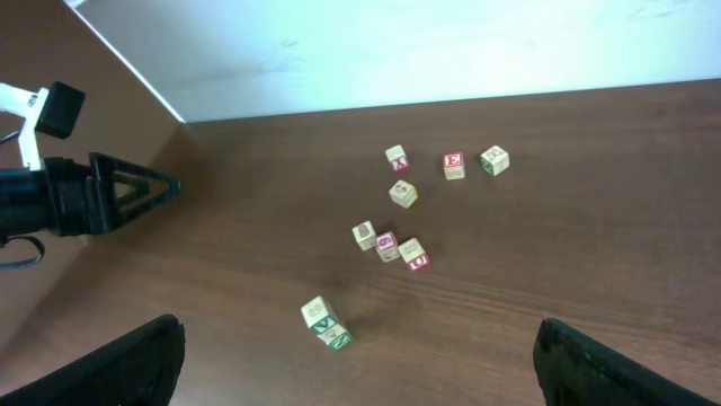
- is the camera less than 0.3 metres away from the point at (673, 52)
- no
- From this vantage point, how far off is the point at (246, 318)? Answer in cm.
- 58.1 centimetres
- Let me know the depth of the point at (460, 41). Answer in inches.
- 24.8 inches
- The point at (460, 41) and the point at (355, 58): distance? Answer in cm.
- 20.8 centimetres
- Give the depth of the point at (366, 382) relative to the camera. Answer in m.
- 0.457 metres
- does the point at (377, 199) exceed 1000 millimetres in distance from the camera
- no
